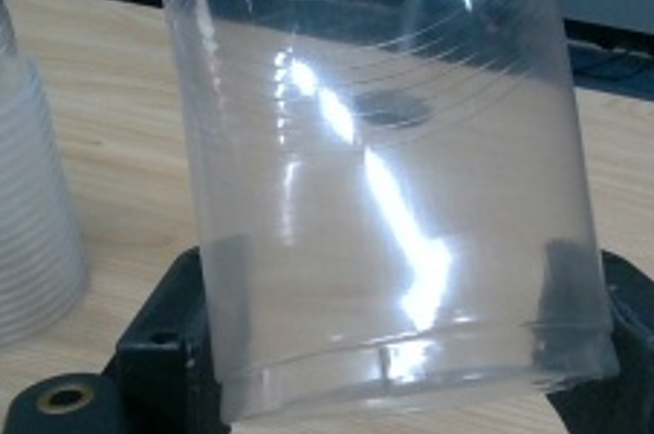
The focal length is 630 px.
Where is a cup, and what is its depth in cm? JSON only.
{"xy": [406, 287], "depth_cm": 6.8}
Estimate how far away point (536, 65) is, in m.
0.074
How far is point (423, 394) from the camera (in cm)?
6.7
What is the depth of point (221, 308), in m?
0.076
